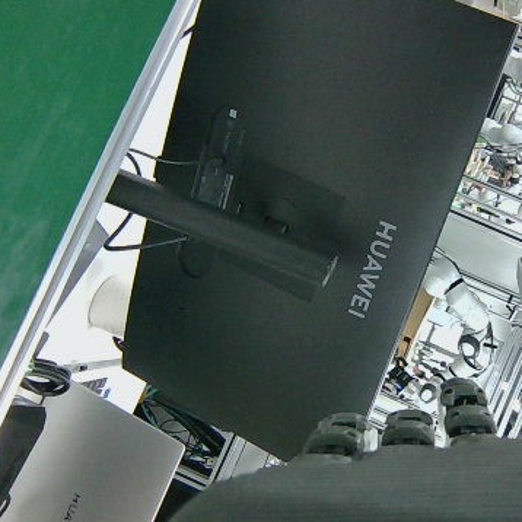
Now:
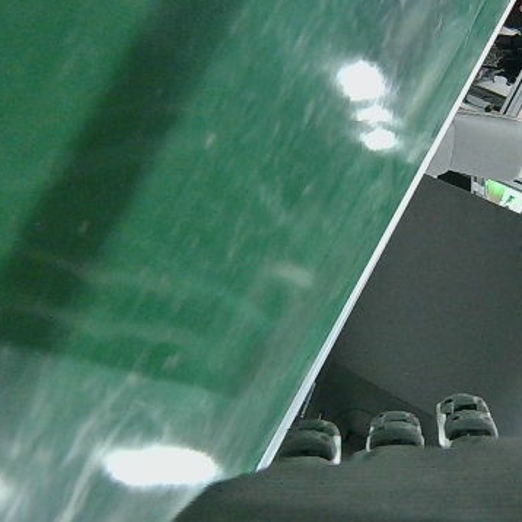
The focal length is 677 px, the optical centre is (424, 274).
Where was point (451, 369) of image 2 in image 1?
[359, 147]
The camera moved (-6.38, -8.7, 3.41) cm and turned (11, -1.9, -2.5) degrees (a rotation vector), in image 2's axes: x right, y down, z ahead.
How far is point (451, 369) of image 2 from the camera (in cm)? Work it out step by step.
Match in image 1: (359, 147)
Lens distortion: small
Without the rotation = (359, 147) rotated by (-11, 1.9, 2.5) degrees = (385, 276)
Shift in y = 276 - 369 = -93 px
Pixels from centre = 276 - 274 = 2 px
Depth = (focal length * move down - pixels from centre * move ahead) / shift = (677 * (-8.7) - 2 * 3.41) / (-93) = (-5889.9 - 6.82) / (-93) = -5896.72 / (-93) = 63.4 cm
